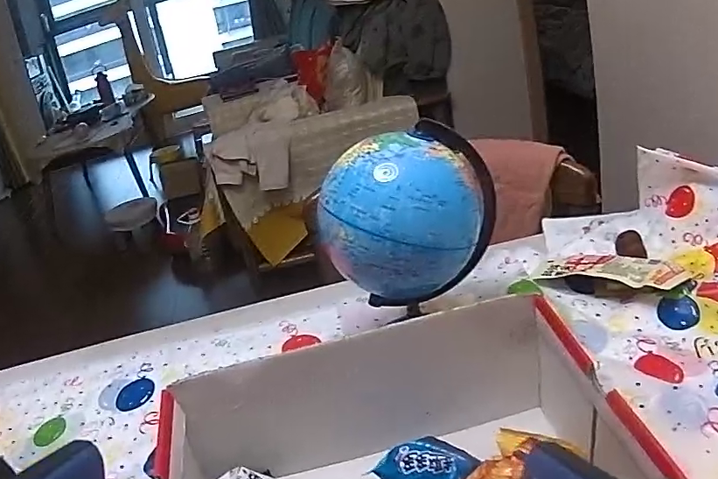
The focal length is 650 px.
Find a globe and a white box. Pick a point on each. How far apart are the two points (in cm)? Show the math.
Globe: pixel (407, 207), depth ≈ 48.7 cm
White box: pixel (314, 416), depth ≈ 48.2 cm
Difference across the image ≈ 17.1 cm
Depth difference = 48.7 − 48.2 = 0.5 cm
Straight-line distance = √(difference across the image² + depth difference²) = √(17.1² + 0.5²) = 17.1 cm
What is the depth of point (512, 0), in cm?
202.2
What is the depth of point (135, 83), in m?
4.499
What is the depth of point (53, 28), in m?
4.518
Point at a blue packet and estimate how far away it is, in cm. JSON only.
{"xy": [426, 471], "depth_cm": 42.4}
